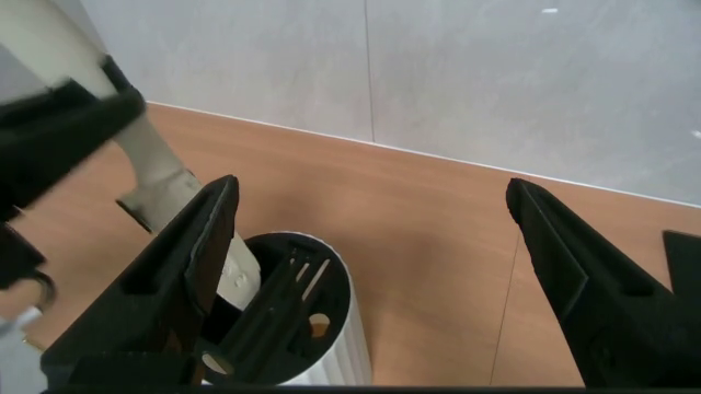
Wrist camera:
1. Give me the depth of the surface at (513, 351). Give it in cm. Answer in JSON.
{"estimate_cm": 43.6}
2. In this picture, how far from the camera is the surface at (571, 126) in cm? Answer in JSON.
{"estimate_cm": 59.9}
3. Which has the larger depth value, the surface at (694, 184) or the surface at (210, 53)? Answer in JSON.
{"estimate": "surface at (210, 53)"}
4. camera to the surface at (485, 320) distance pls
Give it in cm. Answer in JSON.
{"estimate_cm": 47.0}
